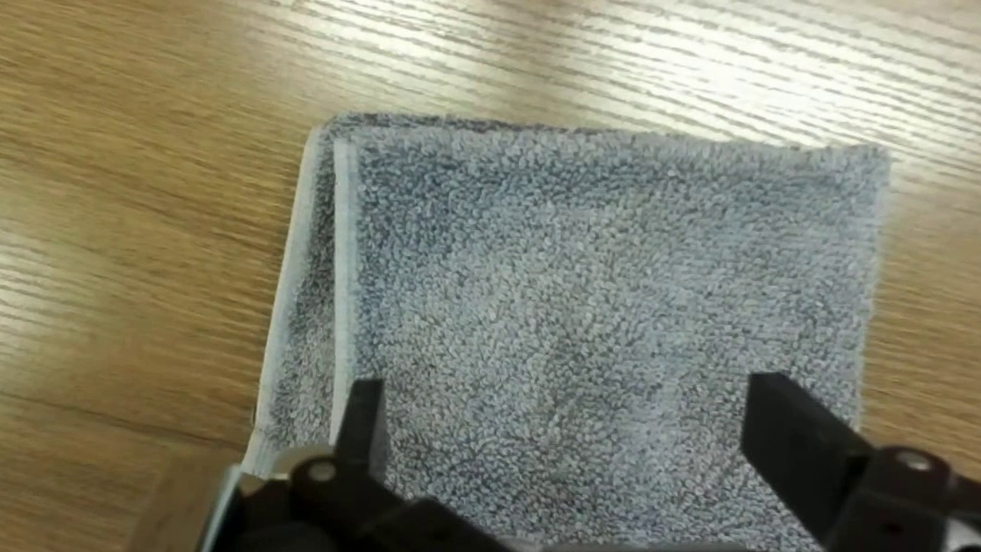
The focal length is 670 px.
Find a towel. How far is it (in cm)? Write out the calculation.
Position in the image: (583, 271)
Edges: (334, 321), (860, 355)
Size in pixels = √((860 - 334)² + (355 - 321)²) = 527 px
Actual size ≈ 17.8 cm
Distance from the camera = focal length × actual size / size in pixels = 670 × 17.8 / 527 = 22.6 cm
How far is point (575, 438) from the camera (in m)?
0.228
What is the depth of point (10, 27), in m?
0.236
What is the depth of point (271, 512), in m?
0.112
